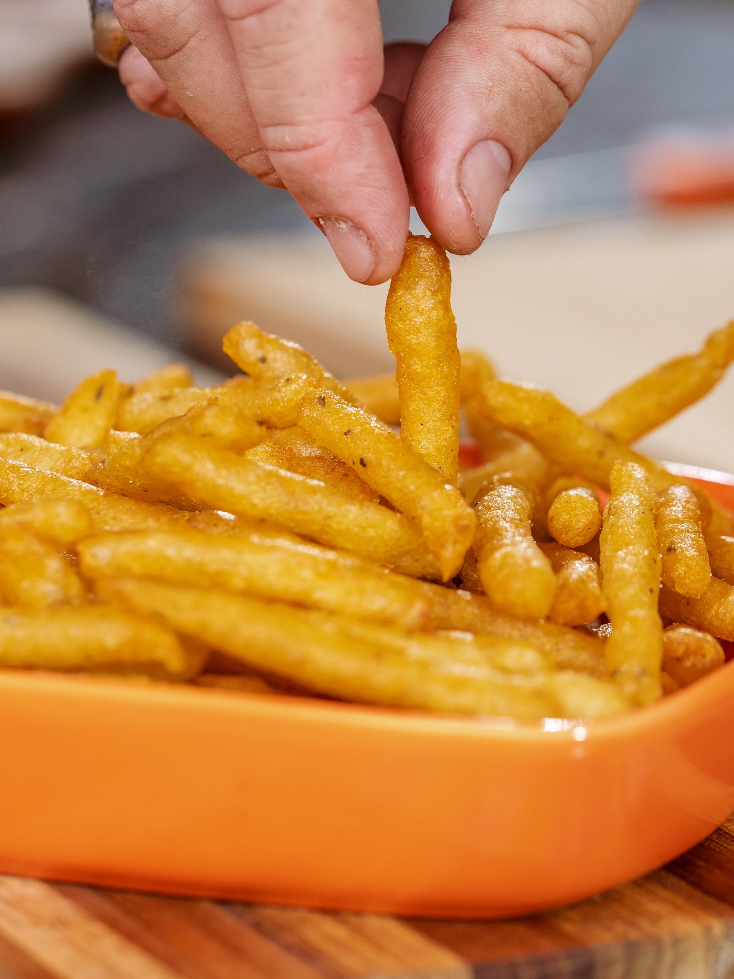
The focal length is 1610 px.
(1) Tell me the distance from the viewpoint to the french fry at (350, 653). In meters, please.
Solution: 0.246
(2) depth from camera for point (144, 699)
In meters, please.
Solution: 0.245
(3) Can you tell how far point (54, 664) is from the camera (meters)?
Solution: 0.255
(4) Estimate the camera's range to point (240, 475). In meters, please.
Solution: 0.269
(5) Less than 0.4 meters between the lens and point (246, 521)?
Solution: yes
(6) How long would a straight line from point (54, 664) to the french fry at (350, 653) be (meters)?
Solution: 0.048
